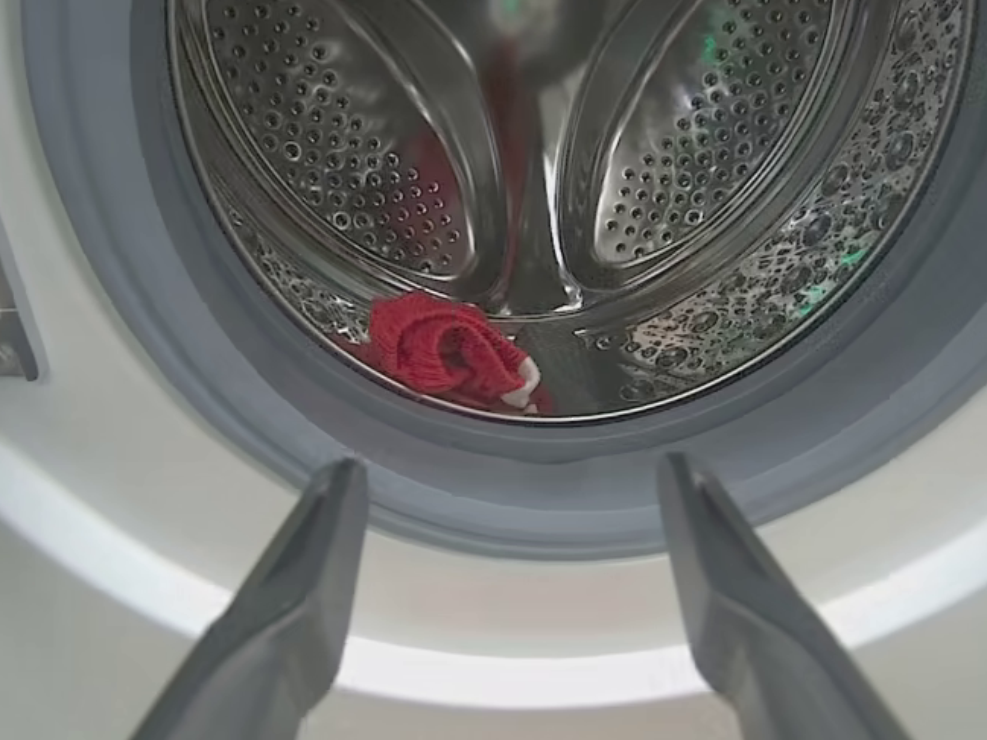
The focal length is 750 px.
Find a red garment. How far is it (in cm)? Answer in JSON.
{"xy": [435, 350], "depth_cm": 33.3}
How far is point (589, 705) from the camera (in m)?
0.33
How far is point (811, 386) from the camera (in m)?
0.29
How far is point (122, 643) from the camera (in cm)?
28.3
